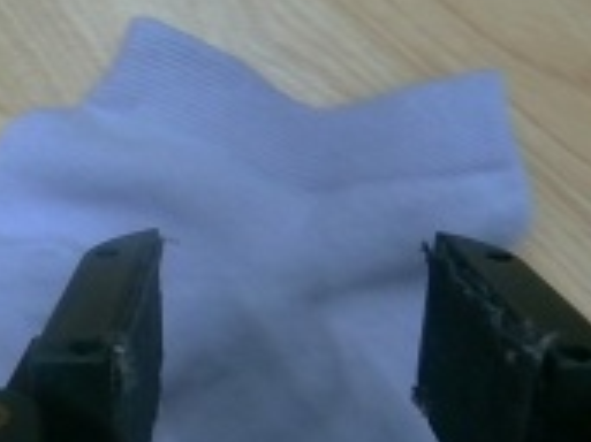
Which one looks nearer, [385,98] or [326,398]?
[326,398]

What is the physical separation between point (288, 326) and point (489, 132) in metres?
0.055

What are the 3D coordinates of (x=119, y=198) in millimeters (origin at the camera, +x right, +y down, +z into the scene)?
(-27, -3, 115)

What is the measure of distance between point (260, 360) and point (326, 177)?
0.033 metres

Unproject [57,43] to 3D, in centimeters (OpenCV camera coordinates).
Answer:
(-4.5, -3.3, 13.9)

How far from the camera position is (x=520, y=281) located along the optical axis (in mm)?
87

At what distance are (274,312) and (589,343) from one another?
64mm

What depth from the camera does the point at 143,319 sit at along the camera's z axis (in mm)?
82

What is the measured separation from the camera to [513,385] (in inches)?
2.99

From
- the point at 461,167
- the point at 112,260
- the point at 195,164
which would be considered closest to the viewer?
the point at 112,260

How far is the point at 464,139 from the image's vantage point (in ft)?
0.480

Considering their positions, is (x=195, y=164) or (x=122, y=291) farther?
(x=195, y=164)

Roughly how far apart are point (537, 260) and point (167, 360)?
70 millimetres

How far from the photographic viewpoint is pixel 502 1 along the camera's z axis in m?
0.160

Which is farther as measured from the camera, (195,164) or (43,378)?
(195,164)

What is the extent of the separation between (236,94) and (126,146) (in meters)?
0.027

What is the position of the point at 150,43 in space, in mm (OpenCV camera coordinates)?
(-28, -34, 142)

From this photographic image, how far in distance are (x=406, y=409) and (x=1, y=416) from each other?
0.079 metres

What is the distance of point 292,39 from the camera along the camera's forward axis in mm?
148

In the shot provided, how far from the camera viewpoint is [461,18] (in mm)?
157

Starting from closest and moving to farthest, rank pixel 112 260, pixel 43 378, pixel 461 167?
pixel 43 378, pixel 112 260, pixel 461 167

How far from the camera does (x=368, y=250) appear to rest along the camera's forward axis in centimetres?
12.2

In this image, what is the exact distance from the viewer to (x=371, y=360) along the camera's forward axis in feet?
0.427
